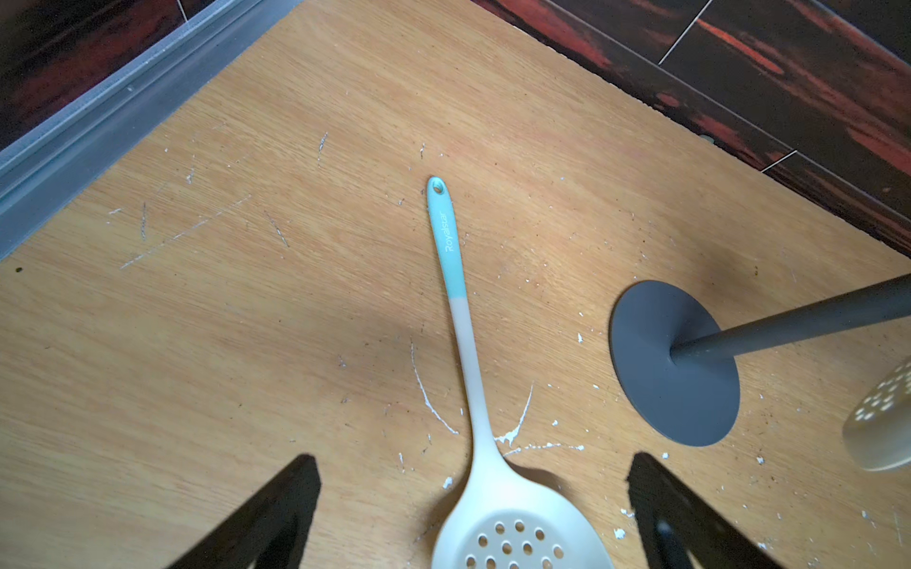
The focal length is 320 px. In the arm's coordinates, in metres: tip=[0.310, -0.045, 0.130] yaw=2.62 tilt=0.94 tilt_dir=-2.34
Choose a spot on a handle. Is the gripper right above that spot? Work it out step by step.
Handle: at (441, 210)
Going straight down, the gripper lands at: (405, 455)
Error right in the picture ~ 0.015 m
Error up in the picture ~ 0.171 m
Picture right, in the arm's axes = (cos(yaw), sin(yaw)) = (cos(2.62), sin(2.62)) = (-0.867, 0.498)
Picture up, in the arm's axes = (-sin(yaw), cos(yaw)) = (-0.498, -0.867)
Move = error right * picture right + error up * picture up = 0.015 * (-0.867, 0.498) + 0.171 * (-0.498, -0.867) = (-0.098, -0.141) m
Goal = tip + move = (0.310, -0.045) + (-0.098, -0.141) = (0.212, -0.186) m
Distance to move = sqrt((-0.098)**2 + (-0.141)**2) = 0.172 m
Lined up (within 0.02 m)? 0.172 >= 0.02, so no
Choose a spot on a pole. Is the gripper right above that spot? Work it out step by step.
Pole: at (814, 325)
Going straight down, the gripper lands at: (405, 455)
Error right in the picture ~ 0.230 m
Error up in the picture ~ 0.068 m
Picture right, in the arm's axes = (cos(yaw), sin(yaw)) = (cos(2.62), sin(2.62)) = (-0.867, 0.498)
Picture up, in the arm's axes = (-sin(yaw), cos(yaw)) = (-0.498, -0.867)
Move = error right * picture right + error up * picture up = 0.230 * (-0.867, 0.498) + 0.068 * (-0.498, -0.867) = (-0.233, 0.056) m
Goal = tip + move = (0.310, -0.045) + (-0.233, 0.056) = (0.077, 0.011) m
Distance to move = sqrt((-0.233)**2 + 0.056**2) = 0.240 m
Lined up (within 0.02 m)? 0.240 >= 0.02, so no
